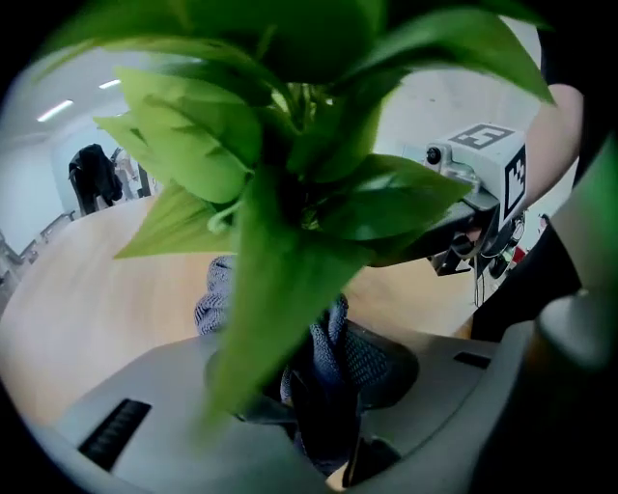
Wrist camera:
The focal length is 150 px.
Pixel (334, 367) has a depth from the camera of 76 mm.
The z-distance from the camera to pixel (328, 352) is 78 mm.
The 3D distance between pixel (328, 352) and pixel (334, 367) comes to 11 mm.
